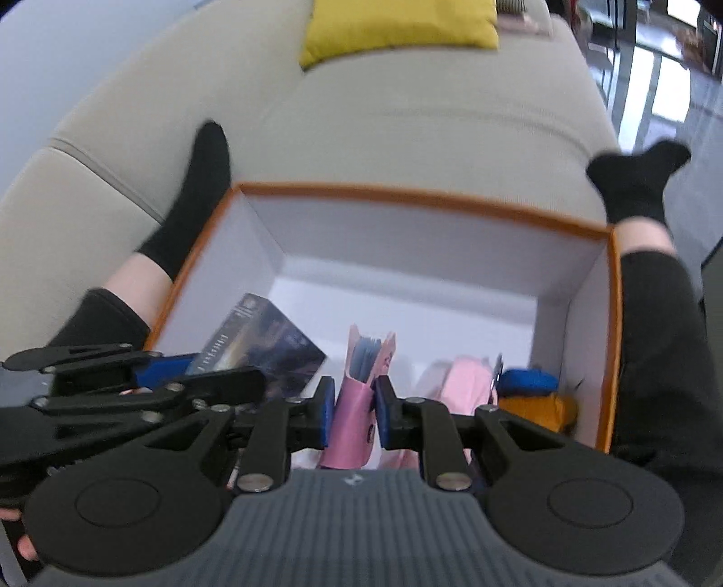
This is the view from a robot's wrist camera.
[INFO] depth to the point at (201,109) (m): 0.443
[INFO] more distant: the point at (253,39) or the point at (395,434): point at (253,39)
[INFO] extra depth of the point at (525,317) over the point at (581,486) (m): 0.219
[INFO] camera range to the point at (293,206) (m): 0.272
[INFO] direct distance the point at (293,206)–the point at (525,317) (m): 0.220
